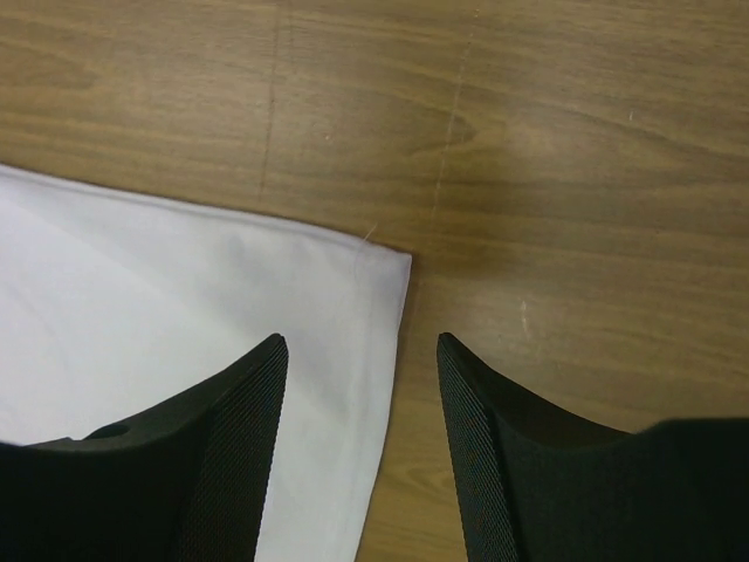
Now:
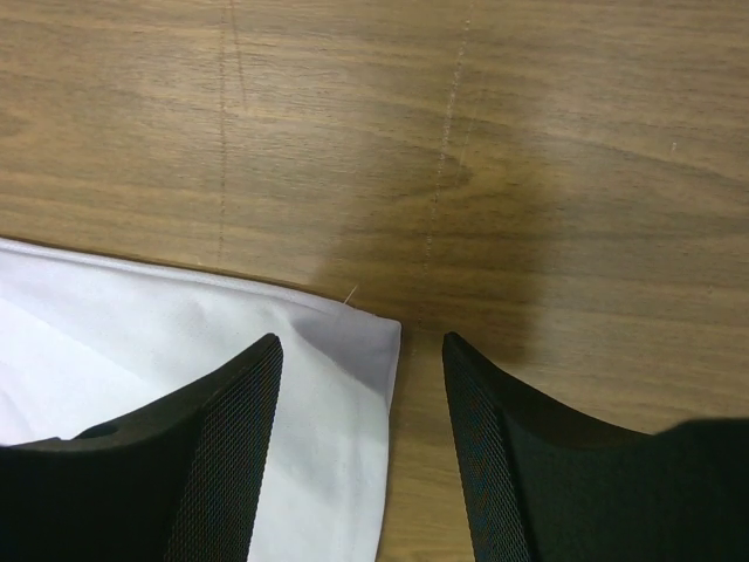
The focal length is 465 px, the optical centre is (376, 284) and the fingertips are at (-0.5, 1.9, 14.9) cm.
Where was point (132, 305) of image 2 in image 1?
[180, 237]
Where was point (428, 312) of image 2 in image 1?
[435, 246]
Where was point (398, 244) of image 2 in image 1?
[412, 189]
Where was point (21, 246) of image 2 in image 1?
[82, 186]
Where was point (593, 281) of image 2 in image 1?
[567, 223]
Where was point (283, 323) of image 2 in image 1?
[312, 255]
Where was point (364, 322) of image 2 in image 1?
[381, 256]
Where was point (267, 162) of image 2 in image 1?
[307, 118]
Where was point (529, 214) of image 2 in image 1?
[519, 166]
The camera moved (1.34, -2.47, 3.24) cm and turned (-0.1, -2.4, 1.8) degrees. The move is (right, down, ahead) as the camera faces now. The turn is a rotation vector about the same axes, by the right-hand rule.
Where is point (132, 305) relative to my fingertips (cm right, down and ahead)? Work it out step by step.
Match in image 1: (180, 237)
Lens distortion: small
Corrected for the turn = (180, 237) rotated by (0.1, 2.4, -1.8) degrees = (201, 243)
Disparity in x = 201 − 132 = 69 px
Pixels from centre = 201 − 376 = -175 px
Depth = (focal length × move right − pixels from centre × move ahead) / disparity = (465 × 1.34 − (-175) × 3.24) / 69 = (623.1 − (-567)) / 69 = 1190.1 / 69 = 17.2 cm
Right of the camera = (x − centre x) × depth / focal length = (132 − 376) × 17.2 / 465 = -9.0 cm
Down from the camera = (y − centre y) × depth / focal length = (305 − 284) × 17.2 / 465 = 0.8 cm
Offset = (right, down, depth) − fingertips = (-9.0, 0.8, 17.2) − (-0.5, 1.9, 14.9) = (-8.5, -1.1, 2.3) cm
Would closing now pinch that exact spot? no
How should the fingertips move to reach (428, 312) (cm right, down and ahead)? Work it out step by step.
Match in image 1: (435, 246)
Lens distortion: small
Corrected for the turn = (435, 246) rotated by (0.1, 2.4, -1.8) degrees = (454, 243)
Disparity in y = 243 − 312 = -69 px
Pixels from centre = 243 − 284 = -41 px
Depth = (focal length × move down − pixels from centre × move ahead) / disparity = (465 × (-2.47) − (-41) × 3.24) / (-69) = (-1148.55 − (-132.84)) / (-69) = -1015.71 / (-69) = 14.7 cm
Right of the camera = (x − centre x) × depth / focal length = (428 − 376) × 14.7 / 465 = 1.6 cm
Down from the camera = (y − centre y) × depth / focal length = (312 − 284) × 14.7 / 465 = 0.9 cm
Offset = (right, down, depth) − fingertips = (1.6, 0.9, 14.7) − (-0.5, 1.9, 14.9) = (2.1, -1.0, -0.2) cm
Would closing now pinch that exact spot? maybe
